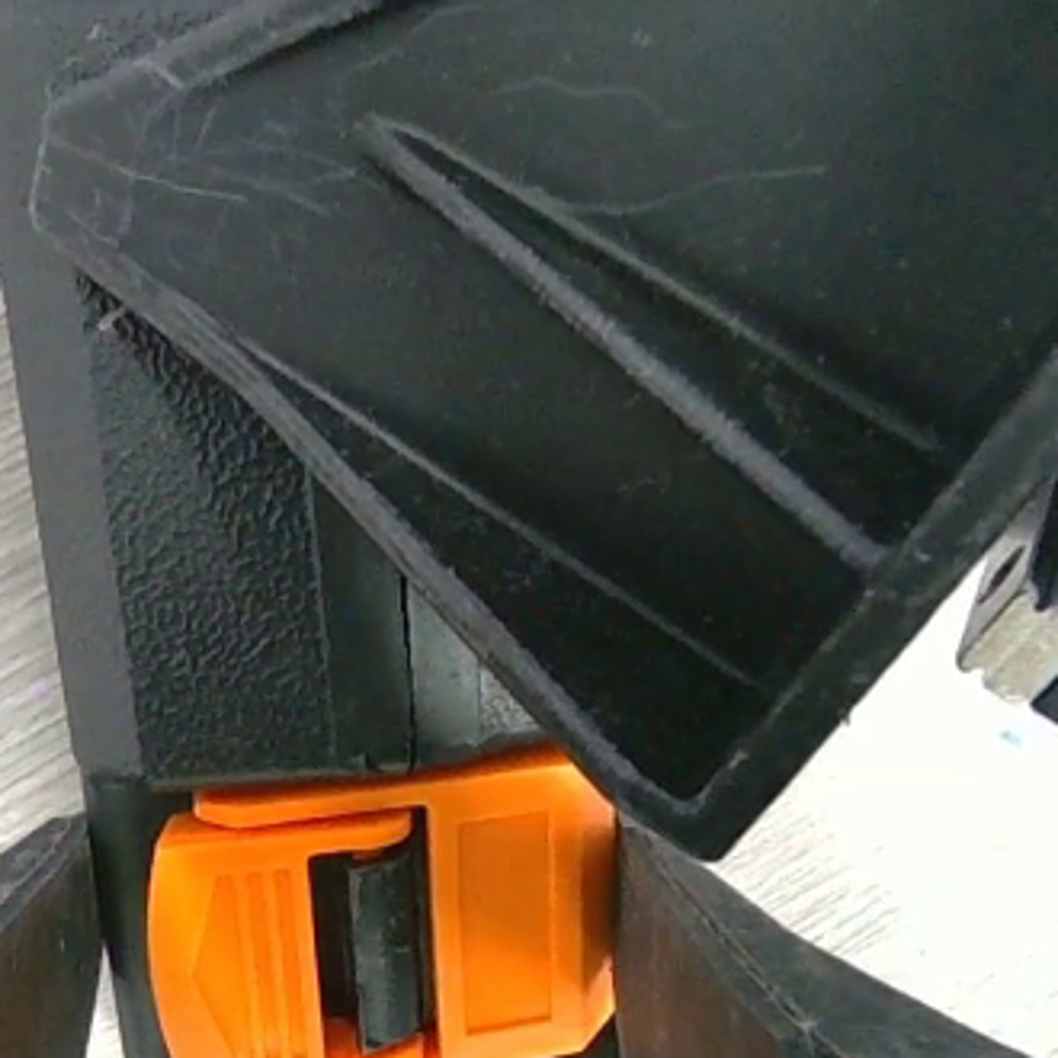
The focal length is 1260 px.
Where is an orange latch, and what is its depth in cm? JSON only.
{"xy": [517, 828], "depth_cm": 13.3}
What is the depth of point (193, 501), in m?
0.12
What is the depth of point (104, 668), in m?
0.13
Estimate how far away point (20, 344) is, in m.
0.12
